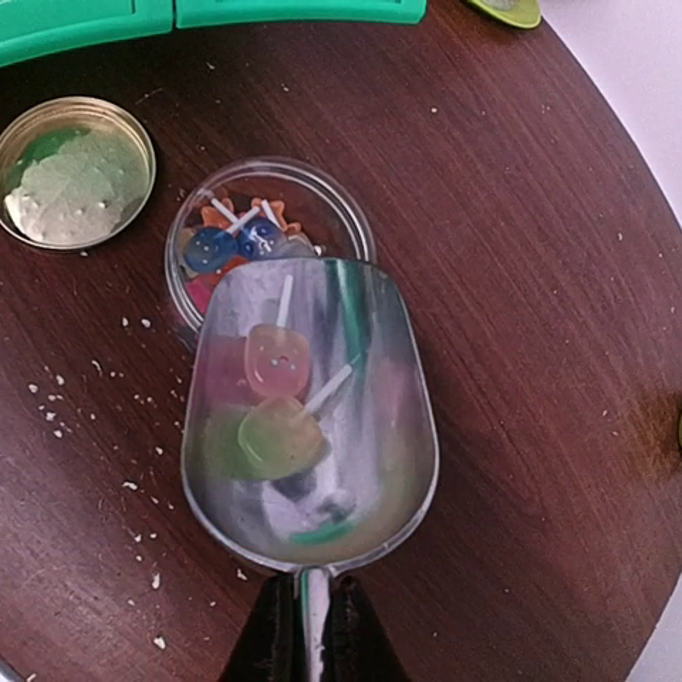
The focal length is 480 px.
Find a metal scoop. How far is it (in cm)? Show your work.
Pixel: (313, 476)
Endpoints: (182, 469), (436, 469)
Size in the image = 436 - 182 = 254 px
True size ≈ 5.7 cm
Depth = focal length · true size / size in the image = 480 · 5.7 / 254 = 10.8 cm
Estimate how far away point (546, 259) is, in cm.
32.8
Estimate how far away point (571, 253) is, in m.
0.342
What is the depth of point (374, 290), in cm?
13.5
